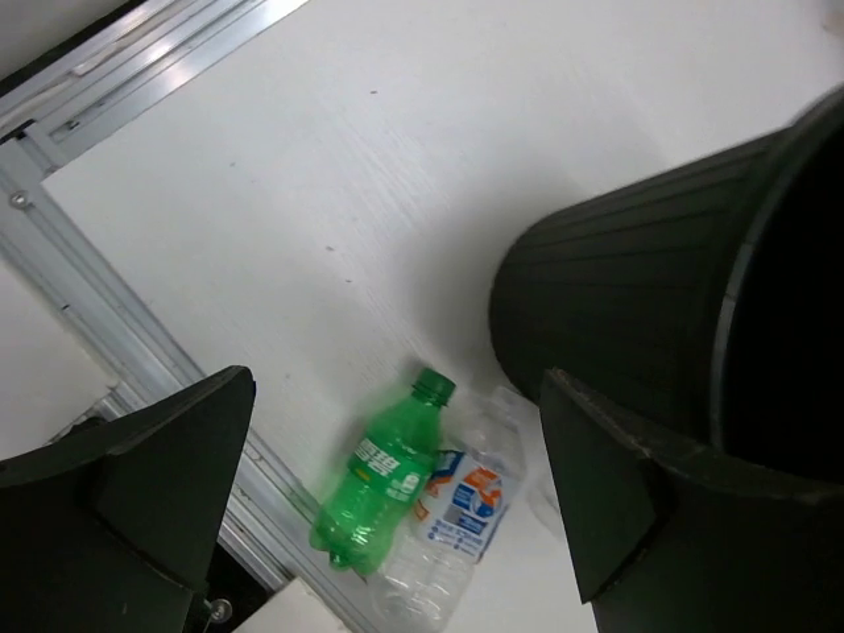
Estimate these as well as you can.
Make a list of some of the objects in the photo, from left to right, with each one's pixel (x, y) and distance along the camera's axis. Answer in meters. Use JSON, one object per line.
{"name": "green plastic bottle", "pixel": [393, 462], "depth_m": 0.369}
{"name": "clear plastic bottle", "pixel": [431, 561], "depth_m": 0.381}
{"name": "black trash bin", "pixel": [699, 298], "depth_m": 0.176}

